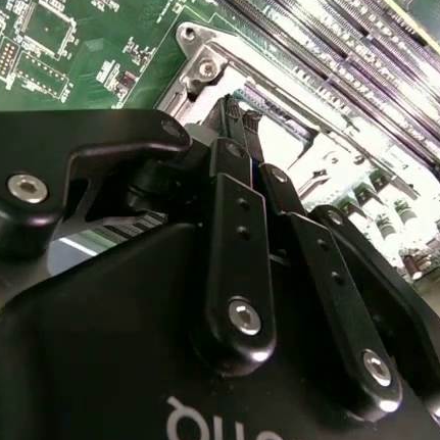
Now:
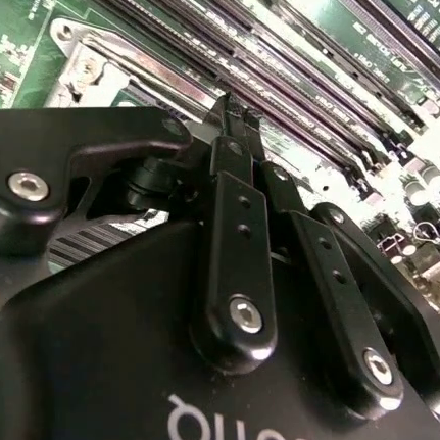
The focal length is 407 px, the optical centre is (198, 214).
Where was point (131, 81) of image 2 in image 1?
[246, 82]
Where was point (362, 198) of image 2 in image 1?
out of view
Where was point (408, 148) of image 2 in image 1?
out of view
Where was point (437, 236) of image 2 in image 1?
out of view
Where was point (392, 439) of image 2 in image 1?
on the gripper
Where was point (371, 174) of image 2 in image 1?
out of view
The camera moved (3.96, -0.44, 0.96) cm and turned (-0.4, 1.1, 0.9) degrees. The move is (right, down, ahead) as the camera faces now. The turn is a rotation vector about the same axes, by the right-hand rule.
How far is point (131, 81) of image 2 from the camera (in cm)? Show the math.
In image 1: (246, 82)
Lens distortion: small
Corrected for the turn = (246, 82) rotated by (0.4, -1.1, -0.9) degrees = (236, 78)
Shift in x = 236 − 131 = 105 px
Pixels from centre = 236 − 198 = 38 px
Depth = (focal length × move right − pixels from centre × move ahead) ÷ shift = (407 × 3.96 − 38 × 0.96) ÷ 105 = (1611.72 − 36.48) ÷ 105 = 1575.24 ÷ 105 = 15.0 cm
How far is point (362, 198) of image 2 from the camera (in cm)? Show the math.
In image 1: out of view, so can't triangulate
Depth ≈ 16.7 cm
